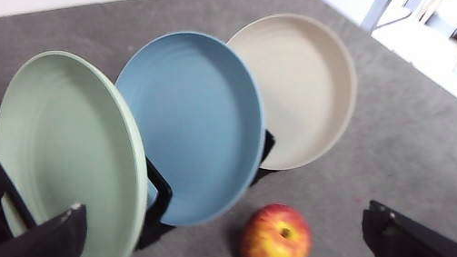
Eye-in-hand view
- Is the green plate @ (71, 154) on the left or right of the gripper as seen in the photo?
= left
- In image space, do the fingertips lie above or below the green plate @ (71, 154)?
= below
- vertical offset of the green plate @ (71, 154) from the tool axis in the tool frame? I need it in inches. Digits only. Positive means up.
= -3.1
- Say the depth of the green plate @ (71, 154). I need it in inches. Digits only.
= 14.8
